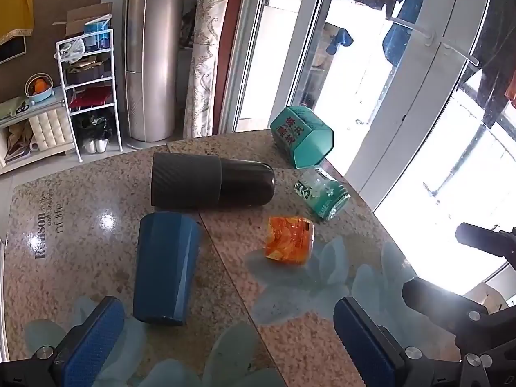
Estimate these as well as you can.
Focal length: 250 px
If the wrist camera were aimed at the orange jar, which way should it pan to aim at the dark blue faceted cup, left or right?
left
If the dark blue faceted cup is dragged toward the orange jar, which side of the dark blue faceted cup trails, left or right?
left
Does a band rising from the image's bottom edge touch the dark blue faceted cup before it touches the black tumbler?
yes
